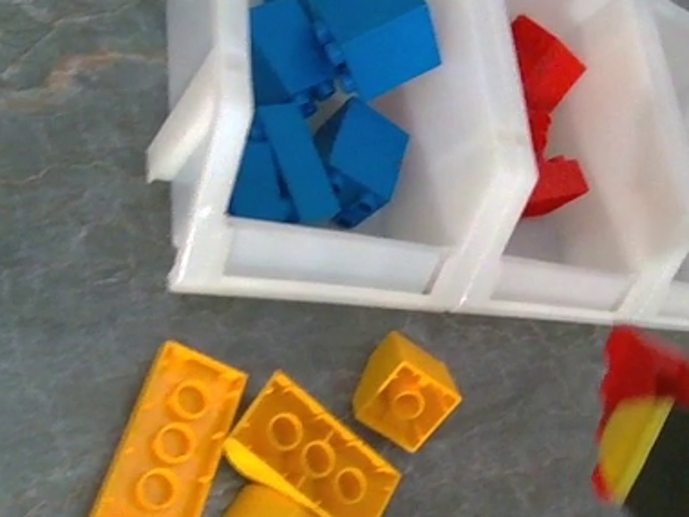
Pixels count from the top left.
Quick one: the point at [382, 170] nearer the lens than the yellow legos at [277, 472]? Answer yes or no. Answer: No
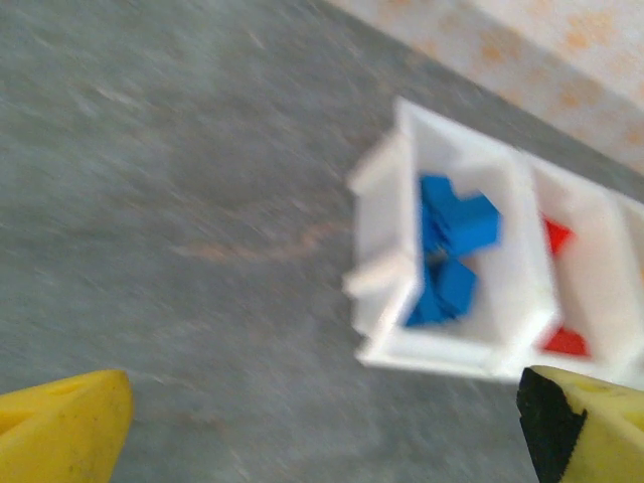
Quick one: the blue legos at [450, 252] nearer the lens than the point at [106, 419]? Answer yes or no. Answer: No
